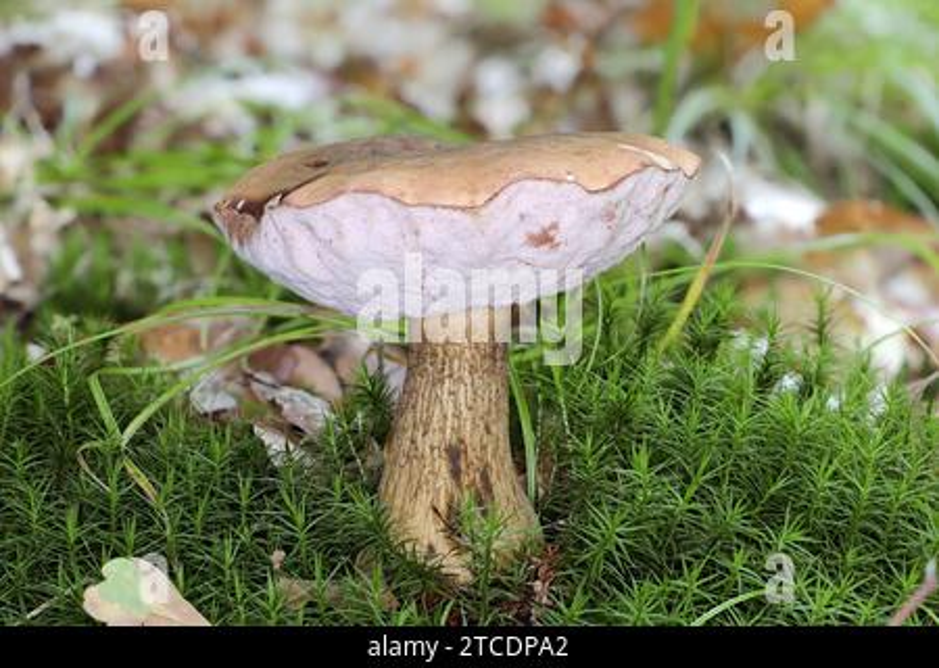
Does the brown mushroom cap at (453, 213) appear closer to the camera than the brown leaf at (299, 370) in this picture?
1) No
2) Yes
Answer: 2)
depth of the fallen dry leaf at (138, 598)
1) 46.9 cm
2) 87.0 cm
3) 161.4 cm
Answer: 1)
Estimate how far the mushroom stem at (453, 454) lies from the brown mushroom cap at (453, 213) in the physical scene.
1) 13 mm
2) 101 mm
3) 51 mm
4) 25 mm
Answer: 2)
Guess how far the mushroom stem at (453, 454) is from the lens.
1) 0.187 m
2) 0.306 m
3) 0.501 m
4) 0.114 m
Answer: 3)
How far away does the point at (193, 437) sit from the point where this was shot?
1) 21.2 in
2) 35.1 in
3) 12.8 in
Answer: 1)
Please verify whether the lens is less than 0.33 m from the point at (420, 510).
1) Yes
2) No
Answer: 2)
